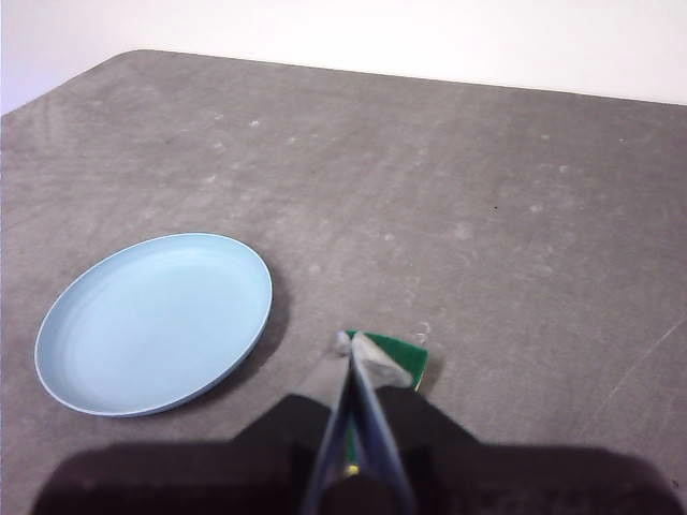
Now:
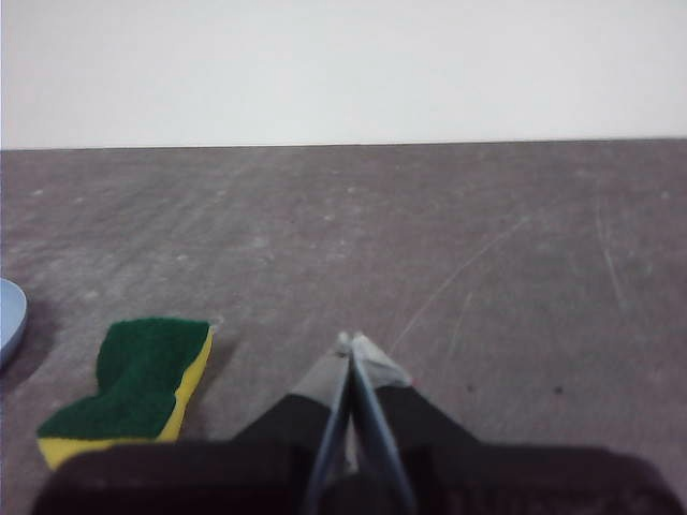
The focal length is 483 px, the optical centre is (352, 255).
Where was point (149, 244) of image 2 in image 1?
[358, 213]
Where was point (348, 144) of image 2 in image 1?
[563, 91]
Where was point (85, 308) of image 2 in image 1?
[310, 283]
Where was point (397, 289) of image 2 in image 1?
[609, 331]
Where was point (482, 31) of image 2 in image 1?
out of view
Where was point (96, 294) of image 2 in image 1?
[318, 268]
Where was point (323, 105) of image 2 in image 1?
[545, 45]
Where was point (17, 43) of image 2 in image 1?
out of view
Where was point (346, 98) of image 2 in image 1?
[575, 40]
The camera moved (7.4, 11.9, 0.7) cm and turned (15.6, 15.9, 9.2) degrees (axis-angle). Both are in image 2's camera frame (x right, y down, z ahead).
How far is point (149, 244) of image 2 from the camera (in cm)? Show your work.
In image 1: (358, 213)
Lens distortion: small
With the camera's turn undone = (358, 213) rotated by (-15.6, -15.9, -9.2) degrees = (223, 358)
Parallax in y = 358 − 244 = 114 px
Pixels from centre = 358 − 255 = 103 px
Depth = (focal length × move down − pixels from centre × move ahead) / parallax = (483 × 11.9 − 103 × 0.7) / 114 = (5747.7 − 72.1) / 114 = 5675.6 / 114 = 49.8 cm
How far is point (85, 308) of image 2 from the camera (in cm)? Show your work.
In image 1: (310, 283)
Lens distortion: small
With the camera's turn undone = (310, 283) rotated by (-15.6, -15.9, -9.2) degrees = (178, 447)
Parallax in y = 447 − 308 = 139 px
Pixels from centre = 447 − 255 = 192 px
Depth = (focal length × move down − pixels from centre × move ahead) / parallax = (483 × 11.9 − 192 × 0.7) / 139 = (5747.7 − 134.4) / 139 = 5613.3 / 139 = 40.4 cm
